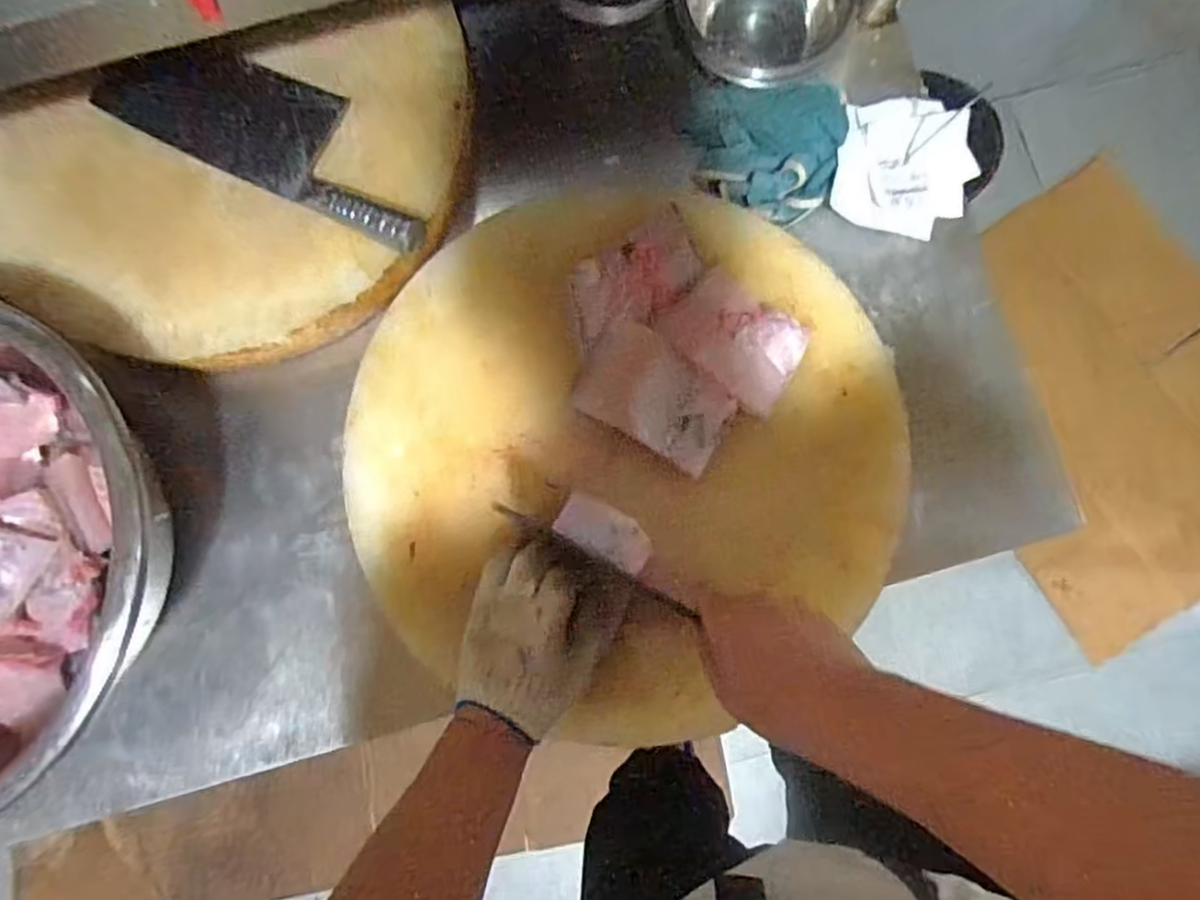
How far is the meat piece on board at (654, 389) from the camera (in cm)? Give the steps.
Opposite edges: (586, 353), (722, 432)
Physical size ≈ 13.2 cm
Size in pixels = sqrt((722 - 586)^2 + (432 - 353)^2) = 157 px
Focal length ≈ 650 px
Distance = focal length * physical size / size in pixels = 650 * 13.2 / 157 = 54.6 cm
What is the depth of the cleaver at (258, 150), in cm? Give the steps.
Opposite edges: (101, 74), (424, 224)
Physical size ≈ 30.2 cm
Size in pixels = sqrt((424 - 101)^2 + (224 - 74)^2) = 356 px
Distance = focal length * physical size / size in pixels = 650 * 30.2 / 356 = 55.1 cm
